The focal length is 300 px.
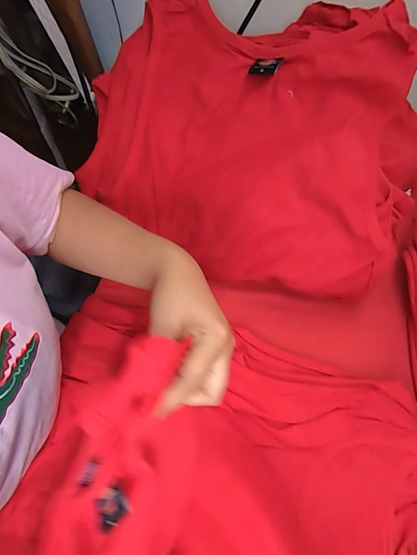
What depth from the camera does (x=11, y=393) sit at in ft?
0.843

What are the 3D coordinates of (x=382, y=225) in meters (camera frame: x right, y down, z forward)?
(0.238, -0.071, 0.408)

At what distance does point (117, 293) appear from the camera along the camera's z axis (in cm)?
57.2

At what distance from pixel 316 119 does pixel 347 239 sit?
173 mm

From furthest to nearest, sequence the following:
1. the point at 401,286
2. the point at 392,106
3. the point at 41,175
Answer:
the point at 401,286 > the point at 392,106 > the point at 41,175

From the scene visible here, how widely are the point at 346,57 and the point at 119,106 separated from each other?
12.93 inches

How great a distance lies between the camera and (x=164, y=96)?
1.511 feet

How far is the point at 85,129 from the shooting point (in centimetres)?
57.9

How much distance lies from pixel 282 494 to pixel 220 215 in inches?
16.03

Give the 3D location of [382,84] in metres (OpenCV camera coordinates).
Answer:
(0.231, -0.257, 0.401)

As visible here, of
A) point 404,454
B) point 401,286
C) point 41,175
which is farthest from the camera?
point 401,286

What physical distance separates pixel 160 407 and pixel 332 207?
33.9cm

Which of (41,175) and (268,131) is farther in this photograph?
(268,131)

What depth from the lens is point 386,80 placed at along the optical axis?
40.0cm

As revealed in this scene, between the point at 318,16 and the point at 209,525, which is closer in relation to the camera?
the point at 209,525

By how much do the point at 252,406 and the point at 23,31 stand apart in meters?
0.648

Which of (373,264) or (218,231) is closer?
(373,264)

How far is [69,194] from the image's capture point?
1.280ft

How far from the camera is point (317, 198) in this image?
0.412 metres

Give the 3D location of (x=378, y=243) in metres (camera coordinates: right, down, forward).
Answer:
(0.232, -0.046, 0.404)

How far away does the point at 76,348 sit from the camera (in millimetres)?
495

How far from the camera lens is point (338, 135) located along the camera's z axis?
405 millimetres

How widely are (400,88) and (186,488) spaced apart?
588 mm
